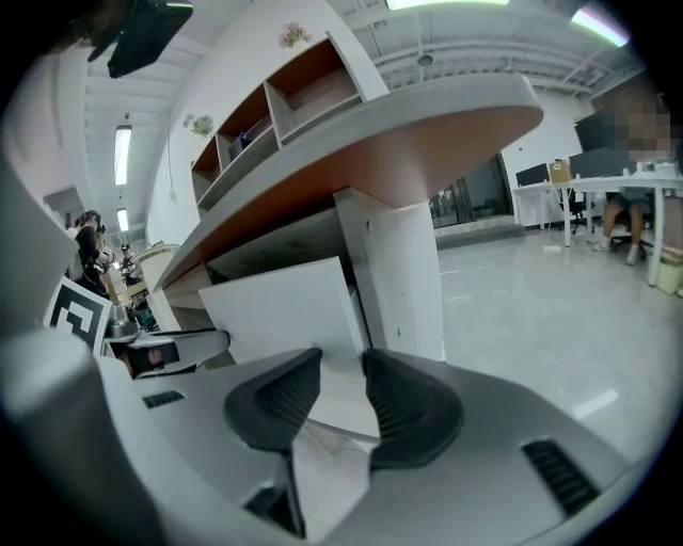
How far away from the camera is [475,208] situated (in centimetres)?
226.4

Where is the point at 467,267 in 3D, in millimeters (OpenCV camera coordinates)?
(1369, -47, 1475)

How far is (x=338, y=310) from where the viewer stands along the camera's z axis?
0.107 metres

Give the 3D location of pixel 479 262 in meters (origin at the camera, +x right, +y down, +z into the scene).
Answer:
(1.543, -0.096, 1.467)

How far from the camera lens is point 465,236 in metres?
2.284

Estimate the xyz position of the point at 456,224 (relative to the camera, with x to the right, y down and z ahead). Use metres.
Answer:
(2.109, -0.860, 2.521)

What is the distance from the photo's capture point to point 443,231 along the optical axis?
261.8cm

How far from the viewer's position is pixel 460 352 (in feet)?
2.118

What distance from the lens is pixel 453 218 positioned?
251.9 centimetres

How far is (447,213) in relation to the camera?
8.322 feet

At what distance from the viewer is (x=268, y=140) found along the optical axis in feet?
1.238

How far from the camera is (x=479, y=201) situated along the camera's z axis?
218.5 cm
